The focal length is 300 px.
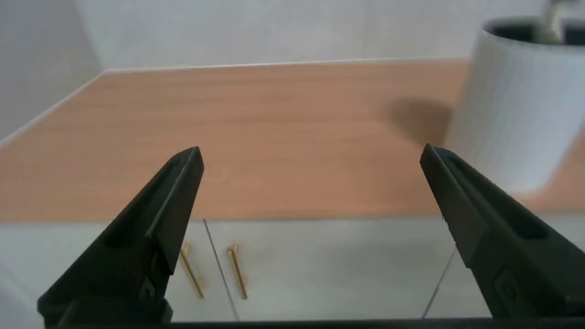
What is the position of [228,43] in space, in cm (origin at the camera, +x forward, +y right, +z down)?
(85.9, -18.8, -36.3)

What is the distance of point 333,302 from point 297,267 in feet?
0.55

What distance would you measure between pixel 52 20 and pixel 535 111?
1.02m

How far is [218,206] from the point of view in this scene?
435 mm

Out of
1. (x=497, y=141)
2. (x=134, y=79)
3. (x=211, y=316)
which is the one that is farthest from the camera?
(x=134, y=79)

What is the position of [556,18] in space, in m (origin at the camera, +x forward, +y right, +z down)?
(0.352, 0.318, -0.180)

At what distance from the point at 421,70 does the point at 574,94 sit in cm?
51.4

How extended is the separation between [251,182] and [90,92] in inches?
24.21

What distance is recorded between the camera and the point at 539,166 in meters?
0.40

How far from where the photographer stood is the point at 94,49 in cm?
86.3

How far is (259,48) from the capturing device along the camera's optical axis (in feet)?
2.86

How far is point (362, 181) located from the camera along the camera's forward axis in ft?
1.52

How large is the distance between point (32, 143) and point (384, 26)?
2.961 ft

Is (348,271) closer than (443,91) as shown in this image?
Yes

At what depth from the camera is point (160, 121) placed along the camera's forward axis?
2.112 feet

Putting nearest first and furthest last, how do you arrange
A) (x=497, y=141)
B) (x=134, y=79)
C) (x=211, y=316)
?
(x=497, y=141) → (x=211, y=316) → (x=134, y=79)

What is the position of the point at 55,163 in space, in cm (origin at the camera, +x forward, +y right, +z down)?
(53.9, -44.2, -0.8)

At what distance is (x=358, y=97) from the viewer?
27.53 inches

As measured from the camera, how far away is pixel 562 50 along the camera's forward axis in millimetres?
317

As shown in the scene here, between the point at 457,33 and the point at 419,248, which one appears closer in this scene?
the point at 419,248

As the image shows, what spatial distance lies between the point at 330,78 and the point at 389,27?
240 mm

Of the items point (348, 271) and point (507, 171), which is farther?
point (348, 271)

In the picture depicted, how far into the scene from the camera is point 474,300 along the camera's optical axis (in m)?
0.64
